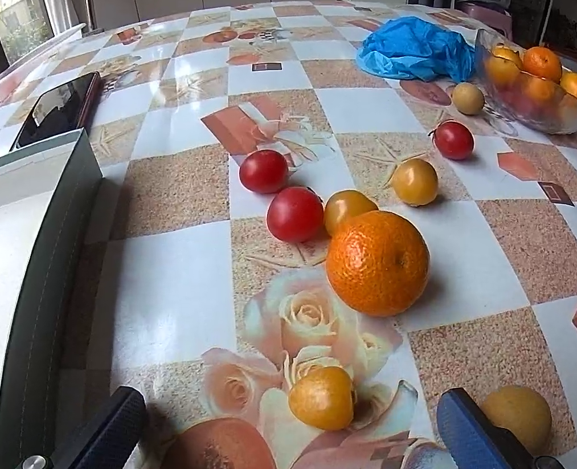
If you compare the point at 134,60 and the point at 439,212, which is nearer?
the point at 439,212

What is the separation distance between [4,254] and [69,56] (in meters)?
0.416

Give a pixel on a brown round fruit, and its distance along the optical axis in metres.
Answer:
(517, 418), 0.081 metres

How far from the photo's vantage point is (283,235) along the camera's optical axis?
144mm

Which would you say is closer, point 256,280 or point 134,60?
point 256,280

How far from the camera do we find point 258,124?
0.220m

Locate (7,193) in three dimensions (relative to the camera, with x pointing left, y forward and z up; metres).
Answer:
(0.186, 0.179, 0.036)

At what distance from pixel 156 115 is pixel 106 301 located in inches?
6.18

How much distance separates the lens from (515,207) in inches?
6.70

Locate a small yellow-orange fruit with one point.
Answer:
[322,398]

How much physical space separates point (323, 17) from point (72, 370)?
48.5 centimetres

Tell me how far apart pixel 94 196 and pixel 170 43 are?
290 mm

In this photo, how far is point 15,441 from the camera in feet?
0.230

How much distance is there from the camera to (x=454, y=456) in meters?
0.083

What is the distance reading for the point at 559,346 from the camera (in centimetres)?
11.4

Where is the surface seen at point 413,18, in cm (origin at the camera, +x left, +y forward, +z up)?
(-11.7, 27.8, 21.3)

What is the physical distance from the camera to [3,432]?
0.067 m

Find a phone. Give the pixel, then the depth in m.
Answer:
[58, 110], 0.256 m

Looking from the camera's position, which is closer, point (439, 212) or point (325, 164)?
point (439, 212)

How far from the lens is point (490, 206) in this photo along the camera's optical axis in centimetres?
17.0
